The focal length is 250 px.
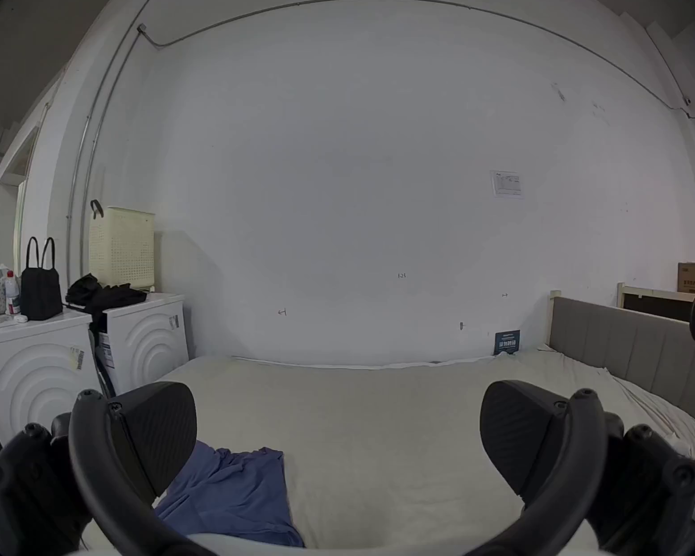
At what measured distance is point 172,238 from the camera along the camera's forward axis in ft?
4.585

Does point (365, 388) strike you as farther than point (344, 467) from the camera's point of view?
Yes

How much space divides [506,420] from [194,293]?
66.24 inches

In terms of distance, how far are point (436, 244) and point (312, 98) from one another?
1142mm

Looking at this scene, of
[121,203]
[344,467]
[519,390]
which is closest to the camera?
[519,390]

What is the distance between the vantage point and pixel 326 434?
69.7cm

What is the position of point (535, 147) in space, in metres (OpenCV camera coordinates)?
(1.227, -0.810, 1.196)

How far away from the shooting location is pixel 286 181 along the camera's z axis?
4.339 ft

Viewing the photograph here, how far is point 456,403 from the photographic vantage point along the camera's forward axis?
0.834 m

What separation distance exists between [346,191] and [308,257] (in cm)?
41.4

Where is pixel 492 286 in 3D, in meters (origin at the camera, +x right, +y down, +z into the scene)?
(0.816, 0.059, 1.282)

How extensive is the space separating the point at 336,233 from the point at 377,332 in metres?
0.573

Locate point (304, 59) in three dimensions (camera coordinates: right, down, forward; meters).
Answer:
(-0.278, -1.467, 1.261)

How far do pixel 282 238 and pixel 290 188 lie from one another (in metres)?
0.284

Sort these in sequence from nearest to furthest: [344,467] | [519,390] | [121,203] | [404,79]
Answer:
[519,390]
[344,467]
[404,79]
[121,203]

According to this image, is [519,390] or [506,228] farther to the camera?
[506,228]

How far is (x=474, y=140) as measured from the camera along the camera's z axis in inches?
48.35

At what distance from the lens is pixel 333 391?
97.9 cm

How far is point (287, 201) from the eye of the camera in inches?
52.33

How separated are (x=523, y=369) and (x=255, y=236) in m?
1.577

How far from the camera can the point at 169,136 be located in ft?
4.449

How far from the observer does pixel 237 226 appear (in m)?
1.359

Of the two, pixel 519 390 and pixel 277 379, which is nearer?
pixel 519 390
